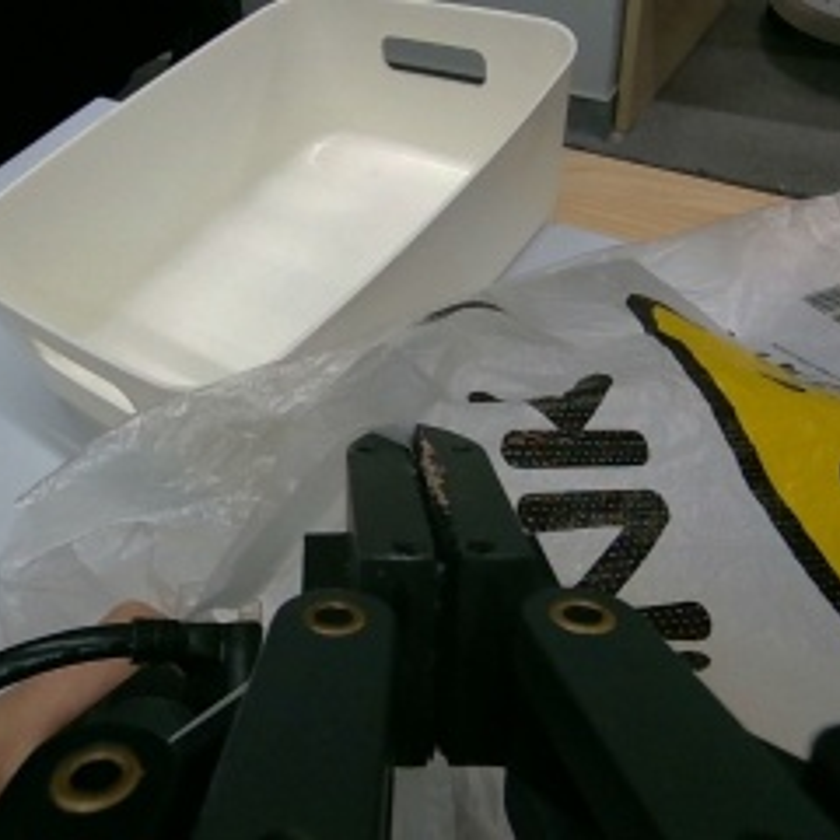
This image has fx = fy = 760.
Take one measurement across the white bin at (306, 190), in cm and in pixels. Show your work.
Real span ~ 28.7 cm
Edges: (6, 317), (571, 56)
Apparent span = sqrt((571 - 6)**2 + (317 - 56)**2) = 622 px
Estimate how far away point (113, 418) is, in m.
0.341
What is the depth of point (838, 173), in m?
1.288
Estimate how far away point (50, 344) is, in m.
0.303
